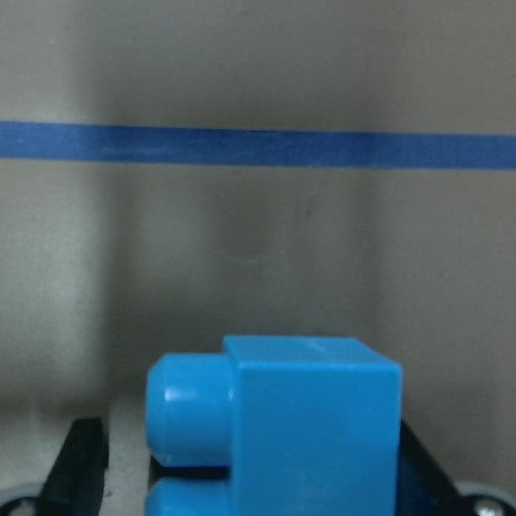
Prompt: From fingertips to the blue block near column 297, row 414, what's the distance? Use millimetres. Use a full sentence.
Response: The separation between the fingertips and the blue block near column 297, row 414 measures 42 mm.

